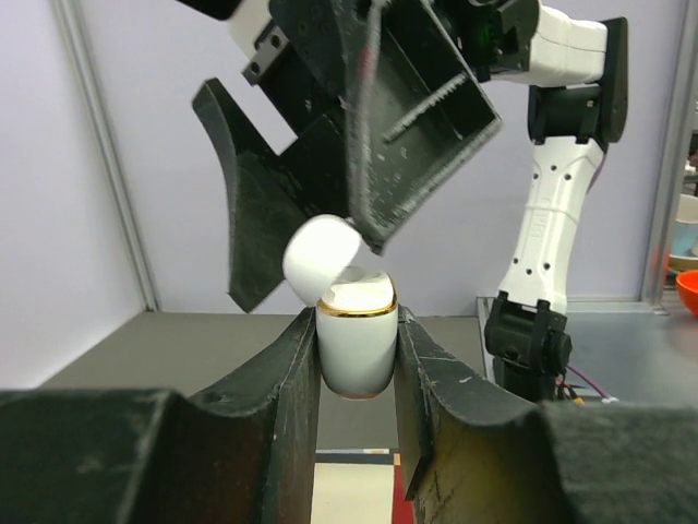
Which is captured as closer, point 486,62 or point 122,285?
point 486,62

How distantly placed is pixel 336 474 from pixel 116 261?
694 mm

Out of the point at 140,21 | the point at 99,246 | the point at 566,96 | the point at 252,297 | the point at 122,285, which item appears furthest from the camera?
the point at 122,285

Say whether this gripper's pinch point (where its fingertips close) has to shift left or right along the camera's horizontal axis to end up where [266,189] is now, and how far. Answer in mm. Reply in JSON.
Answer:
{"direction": "left", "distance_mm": 45}

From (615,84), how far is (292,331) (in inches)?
18.68

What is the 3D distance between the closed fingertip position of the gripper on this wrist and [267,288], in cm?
6.1

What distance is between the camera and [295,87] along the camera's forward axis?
0.733ft

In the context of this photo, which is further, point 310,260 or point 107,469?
point 310,260

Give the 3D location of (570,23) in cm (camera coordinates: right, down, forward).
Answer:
(19.9, -22.0, 38.8)

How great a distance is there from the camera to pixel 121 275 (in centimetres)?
91.3

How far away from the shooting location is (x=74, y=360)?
30.15 inches

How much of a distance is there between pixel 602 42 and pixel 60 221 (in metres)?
0.872

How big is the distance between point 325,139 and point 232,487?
18.2 cm

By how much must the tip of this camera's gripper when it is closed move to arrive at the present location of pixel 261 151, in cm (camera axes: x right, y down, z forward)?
(-5.0, -7.7, 7.4)

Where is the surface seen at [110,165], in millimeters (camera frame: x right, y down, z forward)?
(-499, -199, 864)

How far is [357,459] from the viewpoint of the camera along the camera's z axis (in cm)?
47.7

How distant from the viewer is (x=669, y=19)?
623 mm

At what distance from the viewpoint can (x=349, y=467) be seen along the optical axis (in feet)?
1.540

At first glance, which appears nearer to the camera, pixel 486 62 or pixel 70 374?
pixel 486 62

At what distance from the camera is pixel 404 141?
0.147 metres

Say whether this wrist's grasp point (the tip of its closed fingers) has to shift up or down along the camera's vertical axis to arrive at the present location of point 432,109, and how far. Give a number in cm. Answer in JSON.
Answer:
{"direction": "up", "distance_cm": 7.7}

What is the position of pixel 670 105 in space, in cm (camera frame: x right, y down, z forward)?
(49.3, -24.5, 65.7)

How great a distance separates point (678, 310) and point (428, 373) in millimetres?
851

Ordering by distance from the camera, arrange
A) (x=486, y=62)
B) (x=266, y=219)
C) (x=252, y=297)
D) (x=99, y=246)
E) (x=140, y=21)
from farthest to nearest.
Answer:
(x=99, y=246), (x=140, y=21), (x=486, y=62), (x=266, y=219), (x=252, y=297)

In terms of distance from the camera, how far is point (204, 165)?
0.842 metres

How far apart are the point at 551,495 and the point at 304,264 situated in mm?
95

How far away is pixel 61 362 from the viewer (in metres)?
0.759
